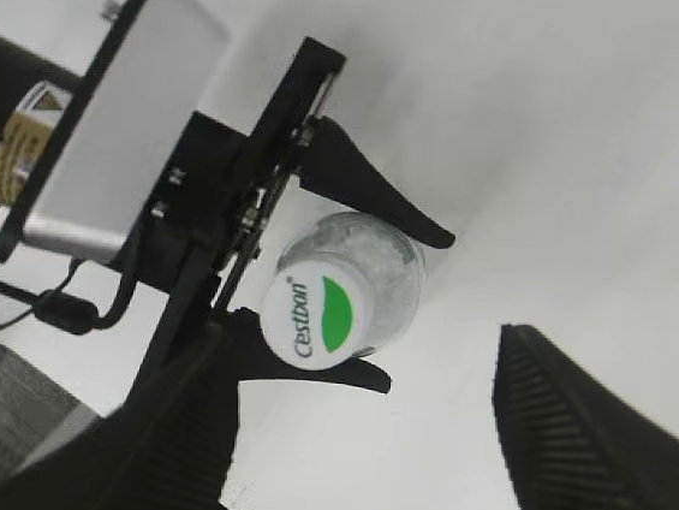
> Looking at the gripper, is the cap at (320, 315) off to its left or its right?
left
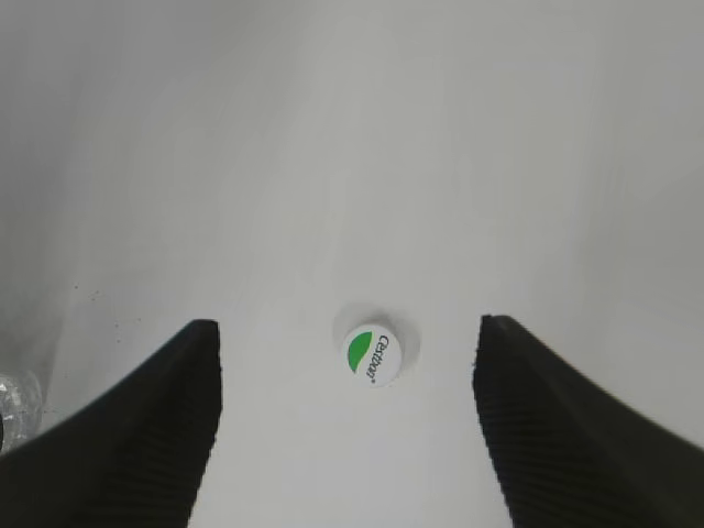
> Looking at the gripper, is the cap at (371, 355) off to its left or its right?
right
